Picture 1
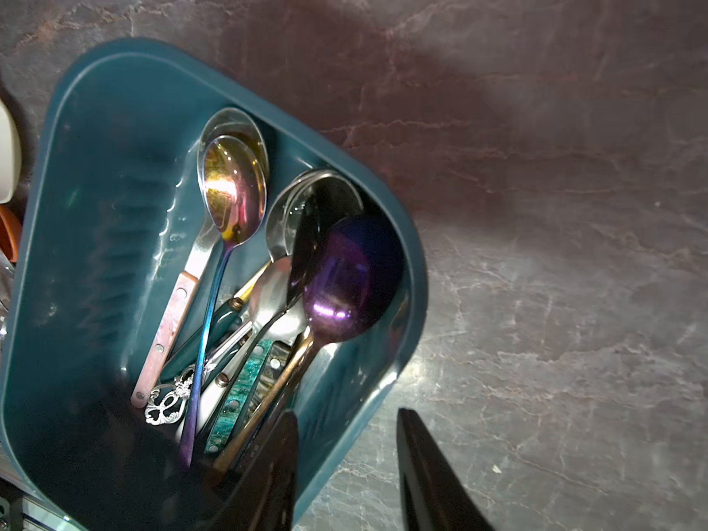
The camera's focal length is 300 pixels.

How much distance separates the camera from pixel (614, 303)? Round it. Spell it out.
Fifteen centimetres
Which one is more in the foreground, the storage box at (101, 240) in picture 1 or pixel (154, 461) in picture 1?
The storage box at (101, 240) in picture 1
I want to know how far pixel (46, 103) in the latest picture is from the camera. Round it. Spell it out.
Eighteen centimetres
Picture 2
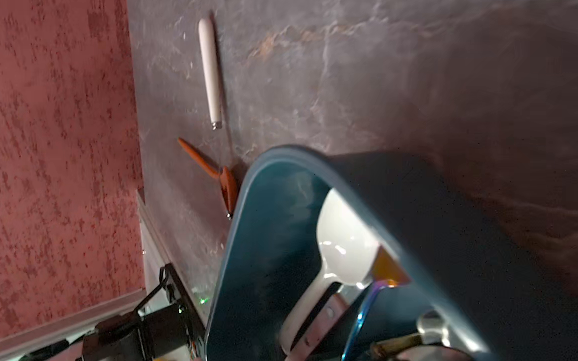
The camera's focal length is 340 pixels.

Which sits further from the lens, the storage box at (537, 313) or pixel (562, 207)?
Pixel (562, 207)
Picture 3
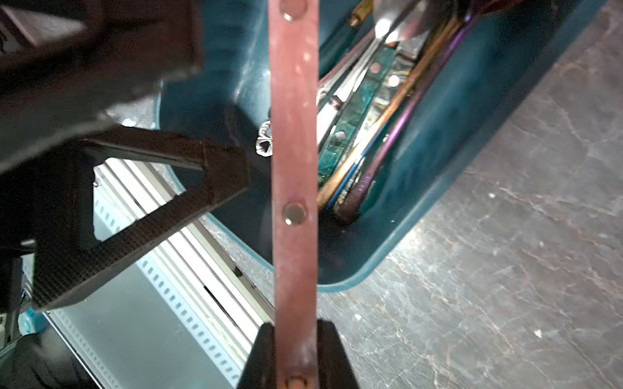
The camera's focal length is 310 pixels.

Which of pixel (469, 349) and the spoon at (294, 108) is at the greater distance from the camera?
Pixel (469, 349)
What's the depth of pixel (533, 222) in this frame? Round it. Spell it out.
Nineteen centimetres
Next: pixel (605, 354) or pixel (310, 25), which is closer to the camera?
Pixel (310, 25)
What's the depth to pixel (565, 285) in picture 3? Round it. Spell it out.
Twenty centimetres
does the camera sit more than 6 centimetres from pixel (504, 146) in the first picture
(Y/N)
Y
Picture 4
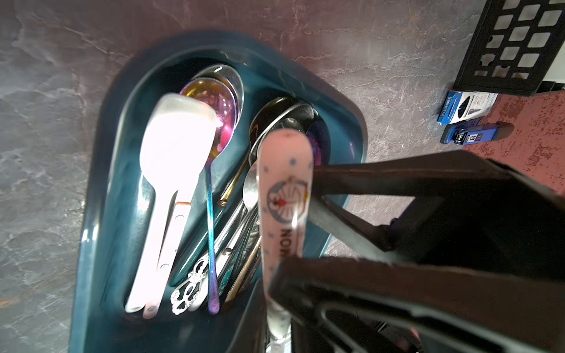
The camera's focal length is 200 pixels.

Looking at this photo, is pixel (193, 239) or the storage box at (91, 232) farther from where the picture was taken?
Pixel (193, 239)
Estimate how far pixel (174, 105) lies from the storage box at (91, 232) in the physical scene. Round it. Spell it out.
Seven centimetres
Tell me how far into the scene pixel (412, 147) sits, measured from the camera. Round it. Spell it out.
Thirty-three centimetres
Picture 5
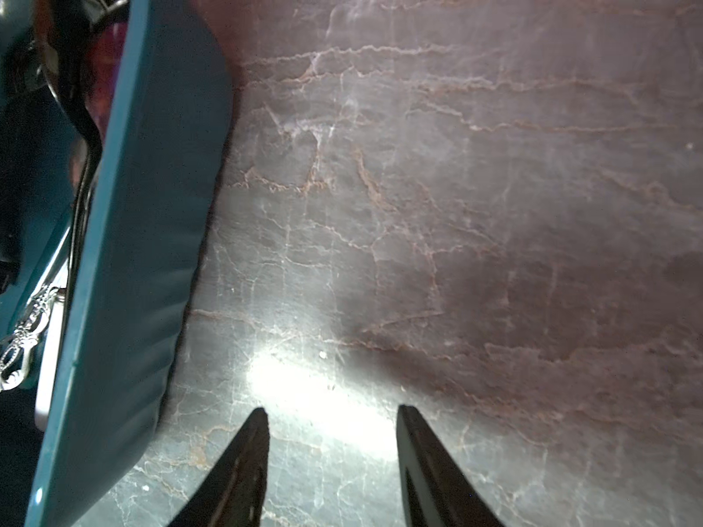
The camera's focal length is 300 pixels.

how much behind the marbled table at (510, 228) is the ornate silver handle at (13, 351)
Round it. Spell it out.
Three centimetres
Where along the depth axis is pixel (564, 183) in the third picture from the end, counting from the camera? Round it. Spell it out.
Eighteen centimetres
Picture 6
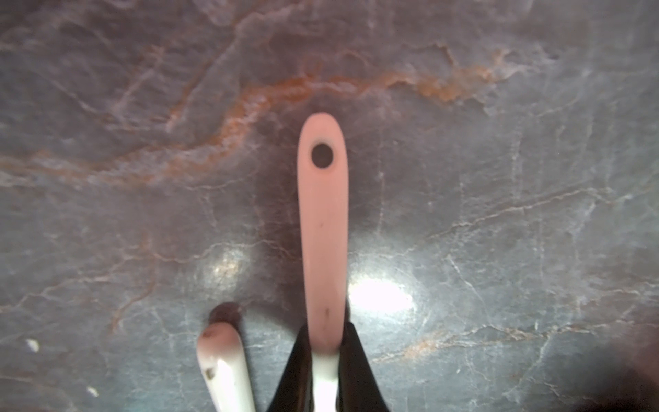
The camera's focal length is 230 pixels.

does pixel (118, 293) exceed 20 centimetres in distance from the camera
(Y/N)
N
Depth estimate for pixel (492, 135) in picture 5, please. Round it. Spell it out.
Twelve centimetres
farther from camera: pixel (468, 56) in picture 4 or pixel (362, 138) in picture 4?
Pixel (468, 56) in picture 4
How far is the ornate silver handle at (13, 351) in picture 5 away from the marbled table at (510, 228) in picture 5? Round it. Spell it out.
Twenty-six centimetres
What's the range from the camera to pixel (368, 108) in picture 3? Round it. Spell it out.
Nineteen centimetres
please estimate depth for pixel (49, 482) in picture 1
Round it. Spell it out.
Eighteen centimetres
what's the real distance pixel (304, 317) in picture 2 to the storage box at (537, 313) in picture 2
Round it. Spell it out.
Fifteen centimetres
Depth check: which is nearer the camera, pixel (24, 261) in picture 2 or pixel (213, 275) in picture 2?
Pixel (213, 275) in picture 2
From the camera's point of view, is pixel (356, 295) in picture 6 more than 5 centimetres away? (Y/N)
Y
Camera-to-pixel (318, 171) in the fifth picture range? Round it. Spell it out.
Fourteen centimetres
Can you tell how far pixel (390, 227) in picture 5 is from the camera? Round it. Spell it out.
Thirteen centimetres
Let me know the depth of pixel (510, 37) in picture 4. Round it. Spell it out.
Twenty-six centimetres
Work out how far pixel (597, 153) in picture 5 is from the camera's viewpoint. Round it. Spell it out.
Twelve centimetres
